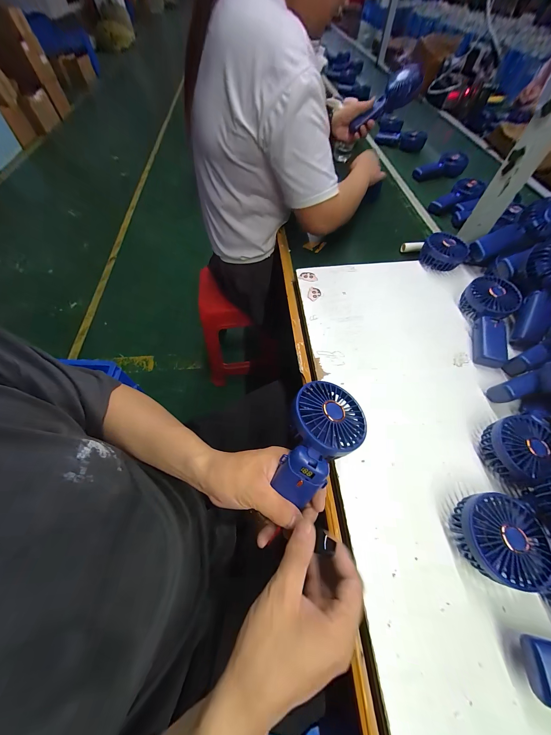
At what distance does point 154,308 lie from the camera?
1049mm

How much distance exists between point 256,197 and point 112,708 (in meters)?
0.79

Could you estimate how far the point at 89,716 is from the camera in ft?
0.56

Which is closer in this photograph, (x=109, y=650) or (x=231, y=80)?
(x=109, y=650)

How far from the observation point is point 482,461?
34.7 centimetres

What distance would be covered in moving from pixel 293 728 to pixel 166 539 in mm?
303

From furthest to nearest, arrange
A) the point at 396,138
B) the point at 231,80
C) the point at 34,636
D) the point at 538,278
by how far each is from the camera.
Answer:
the point at 396,138
the point at 231,80
the point at 538,278
the point at 34,636

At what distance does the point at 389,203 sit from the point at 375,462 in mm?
768

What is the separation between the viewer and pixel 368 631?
25.7cm

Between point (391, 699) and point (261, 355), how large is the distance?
1.09m

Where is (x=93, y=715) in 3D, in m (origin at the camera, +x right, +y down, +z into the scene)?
(-0.130, 0.249, 0.175)

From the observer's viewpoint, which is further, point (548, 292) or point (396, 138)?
point (396, 138)

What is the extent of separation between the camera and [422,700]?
235mm

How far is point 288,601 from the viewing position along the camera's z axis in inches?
7.61

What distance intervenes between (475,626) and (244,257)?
0.79 meters

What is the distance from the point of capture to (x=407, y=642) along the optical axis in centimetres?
25.5

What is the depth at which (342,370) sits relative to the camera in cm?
41.7

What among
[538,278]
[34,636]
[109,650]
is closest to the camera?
[34,636]

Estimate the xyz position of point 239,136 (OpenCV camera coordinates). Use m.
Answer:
(-0.071, -0.450, 0.477)

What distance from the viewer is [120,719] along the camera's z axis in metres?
0.20

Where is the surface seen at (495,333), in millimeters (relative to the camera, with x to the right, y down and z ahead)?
(382, -59, 423)

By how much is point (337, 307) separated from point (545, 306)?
354 mm
